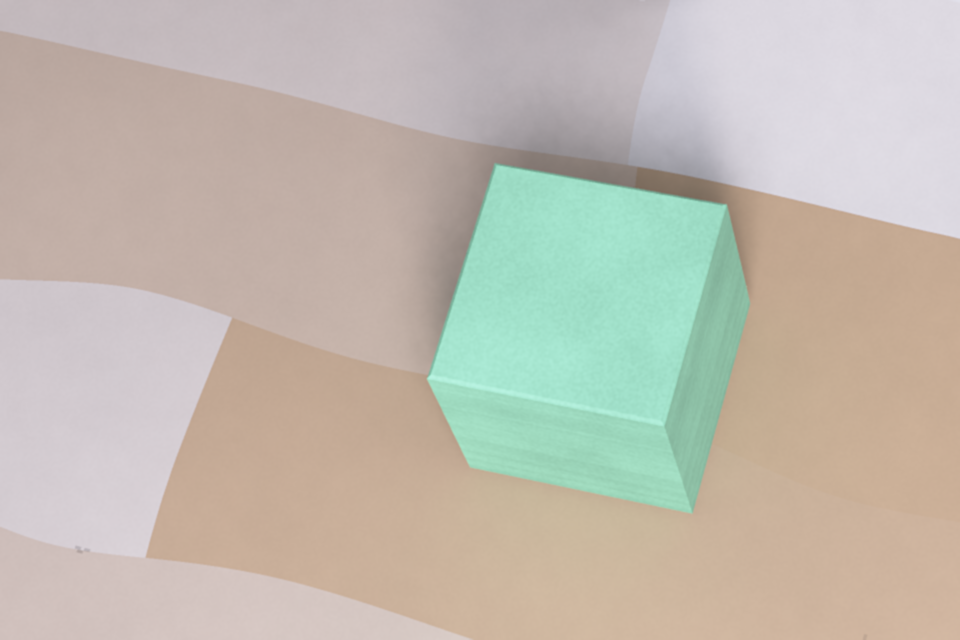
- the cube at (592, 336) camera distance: 58.4 cm
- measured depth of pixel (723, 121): 65.1 cm
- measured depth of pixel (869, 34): 65.3 cm
